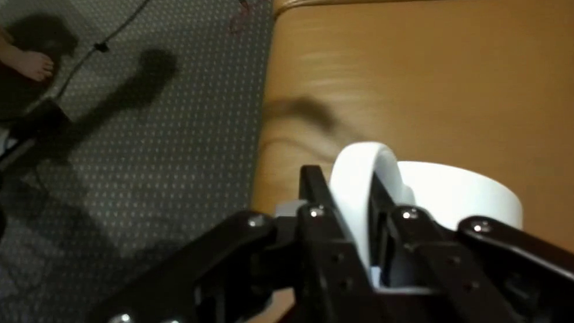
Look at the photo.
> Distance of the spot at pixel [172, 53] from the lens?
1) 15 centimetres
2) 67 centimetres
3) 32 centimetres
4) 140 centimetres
4) 140 centimetres
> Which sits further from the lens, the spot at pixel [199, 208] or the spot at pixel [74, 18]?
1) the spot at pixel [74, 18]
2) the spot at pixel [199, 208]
1) the spot at pixel [74, 18]
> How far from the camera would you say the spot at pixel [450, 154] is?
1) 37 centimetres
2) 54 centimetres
2) 54 centimetres
